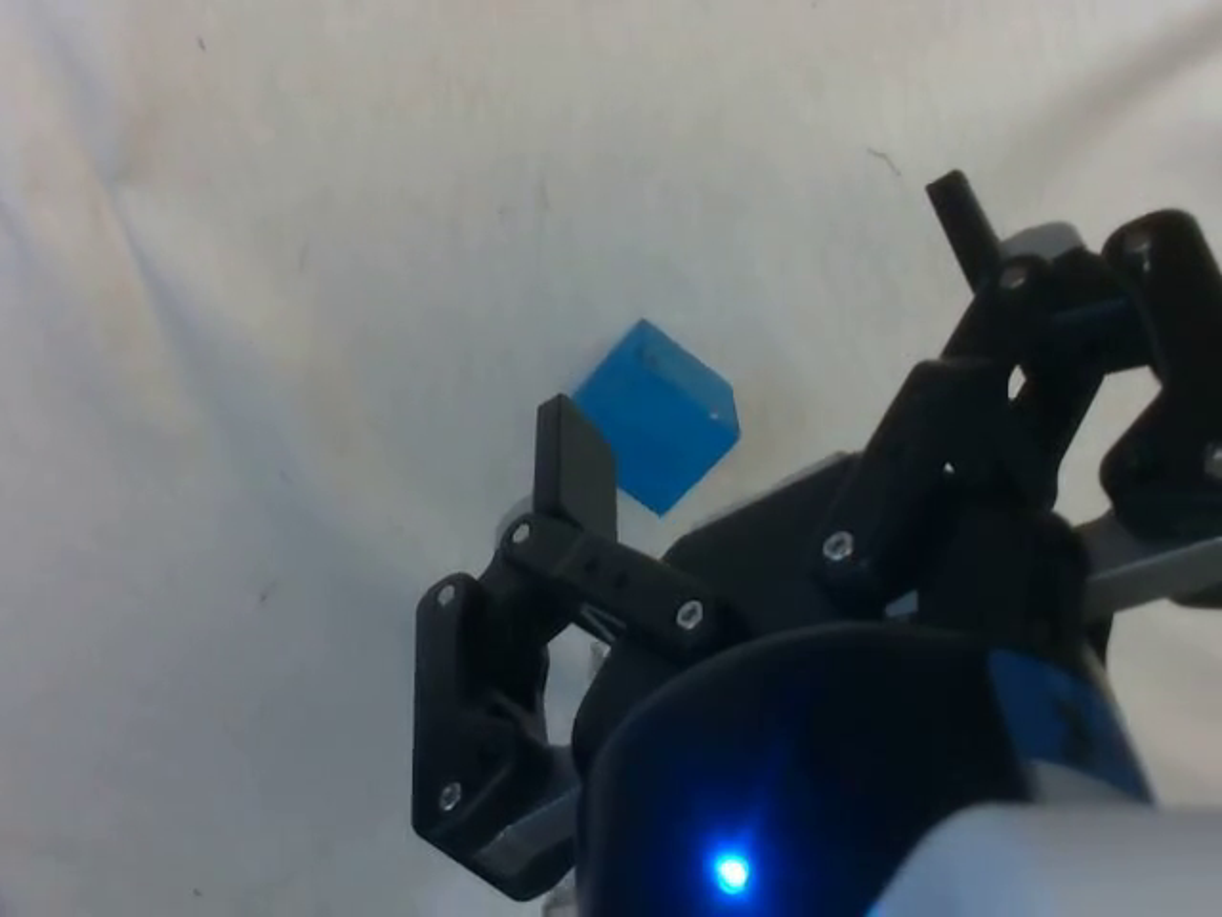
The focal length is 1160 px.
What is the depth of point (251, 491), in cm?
51.5
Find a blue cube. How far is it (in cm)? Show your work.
Location: (663, 411)
Edge pixels: (602, 363), (707, 469)
Size in the image = sqrt((707 - 602)^2 + (469 - 363)^2) = 149 px
Physical size ≈ 6.0 cm
Distance from the camera = focal length * physical size / size in the image = 1160 * 6.0 / 149 = 46.7 cm
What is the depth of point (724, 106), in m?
0.433
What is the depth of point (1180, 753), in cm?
58.5
